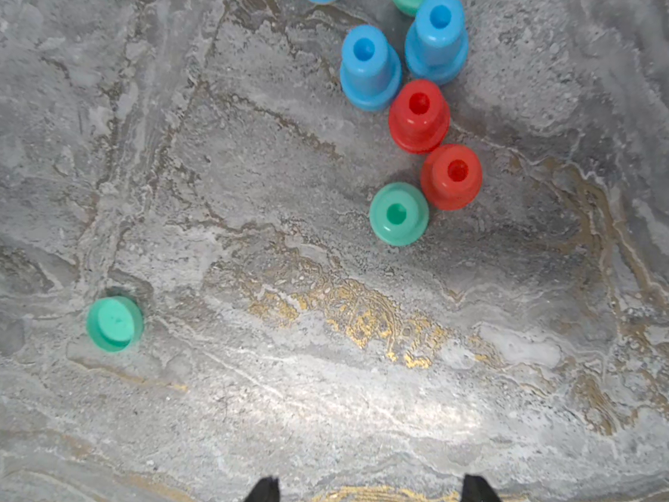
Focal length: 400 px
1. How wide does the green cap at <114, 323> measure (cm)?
Looks like 3.0 cm.
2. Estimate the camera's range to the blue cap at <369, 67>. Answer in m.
Looks like 0.147 m.
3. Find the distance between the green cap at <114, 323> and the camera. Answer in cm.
Close to 20.6 cm.
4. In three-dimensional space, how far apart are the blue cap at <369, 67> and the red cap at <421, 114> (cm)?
It's about 2.4 cm.
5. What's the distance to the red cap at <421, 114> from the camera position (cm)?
About 14.9 cm.
